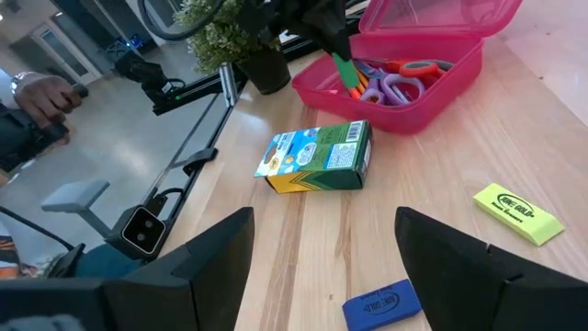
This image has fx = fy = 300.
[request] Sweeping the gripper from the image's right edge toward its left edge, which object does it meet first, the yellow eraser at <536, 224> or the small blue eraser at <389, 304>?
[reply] The yellow eraser.
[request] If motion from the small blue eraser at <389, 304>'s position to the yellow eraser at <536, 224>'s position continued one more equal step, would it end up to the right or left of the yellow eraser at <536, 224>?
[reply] Right.
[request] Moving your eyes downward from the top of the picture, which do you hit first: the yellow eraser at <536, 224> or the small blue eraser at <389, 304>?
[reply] The yellow eraser.
